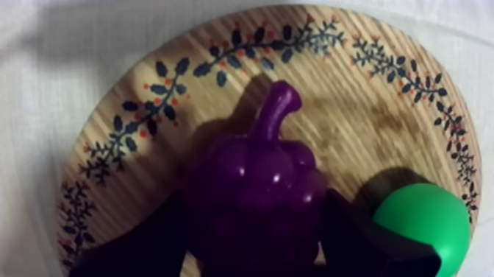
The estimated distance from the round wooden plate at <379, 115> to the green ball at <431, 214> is 0.067m.
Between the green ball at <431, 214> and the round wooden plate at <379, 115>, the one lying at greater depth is the round wooden plate.
